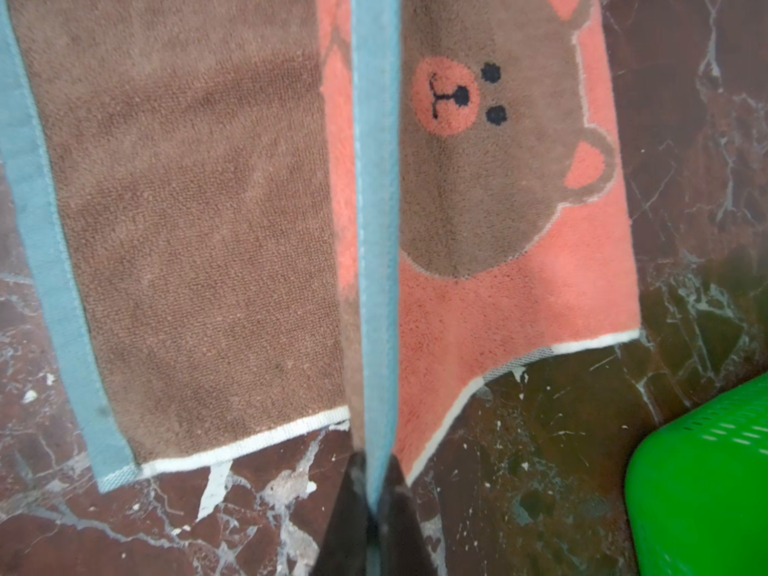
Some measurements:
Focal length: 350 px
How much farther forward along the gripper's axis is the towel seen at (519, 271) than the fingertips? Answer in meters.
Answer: Approx. 0.097 m.
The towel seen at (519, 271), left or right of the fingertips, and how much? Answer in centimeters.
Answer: Roughly 8.0 cm to the right for the towel seen at (519, 271).
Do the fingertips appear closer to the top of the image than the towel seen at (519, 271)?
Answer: No.
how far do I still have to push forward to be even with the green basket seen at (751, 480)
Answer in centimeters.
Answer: Close to 3.8 cm.
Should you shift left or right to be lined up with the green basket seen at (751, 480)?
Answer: The green basket seen at (751, 480)? right.
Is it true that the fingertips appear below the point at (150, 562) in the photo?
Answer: No.
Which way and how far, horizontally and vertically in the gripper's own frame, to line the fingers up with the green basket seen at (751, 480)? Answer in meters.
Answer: To center the green basket seen at (751, 480) on the tool axis, the gripper moves 0.179 m to the right and 0.065 m down.
